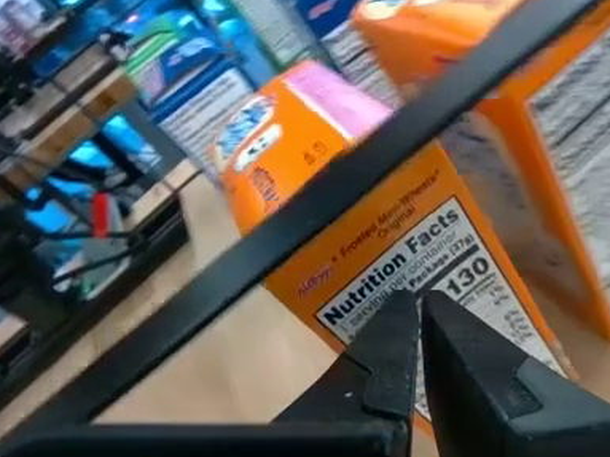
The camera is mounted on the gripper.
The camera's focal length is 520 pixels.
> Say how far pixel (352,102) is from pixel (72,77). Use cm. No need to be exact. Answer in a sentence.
The segment joining pixel (352,102) and pixel (72,77) has a length of 190 centimetres.
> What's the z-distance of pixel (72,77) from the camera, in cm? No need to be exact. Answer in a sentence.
Pixel (72,77) has a depth from the camera of 181 centimetres.
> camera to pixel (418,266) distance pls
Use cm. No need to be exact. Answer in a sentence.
Pixel (418,266) appears at a camera distance of 11 centimetres.
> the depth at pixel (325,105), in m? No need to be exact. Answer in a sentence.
The camera sees pixel (325,105) at a depth of 0.13 metres.
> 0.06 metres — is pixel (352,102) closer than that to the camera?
no
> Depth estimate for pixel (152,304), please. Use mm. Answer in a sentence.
The estimated depth of pixel (152,304) from the camera is 481 millimetres.
